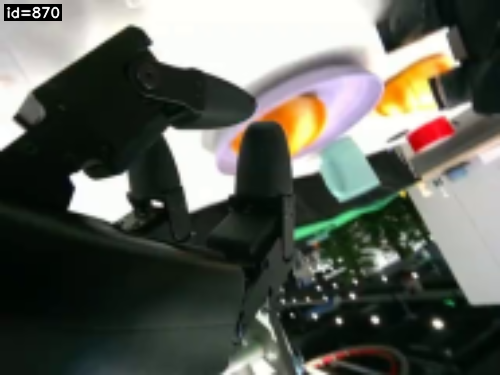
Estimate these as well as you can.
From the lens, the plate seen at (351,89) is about 13 inches away.
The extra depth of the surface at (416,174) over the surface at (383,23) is 38 inches.
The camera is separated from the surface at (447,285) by 145 inches.
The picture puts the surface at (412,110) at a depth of 15 inches.
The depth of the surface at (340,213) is 41 inches.
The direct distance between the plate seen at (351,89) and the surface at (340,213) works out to 30 inches.
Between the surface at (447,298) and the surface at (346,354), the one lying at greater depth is the surface at (346,354).
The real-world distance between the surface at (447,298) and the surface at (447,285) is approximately 6 inches.
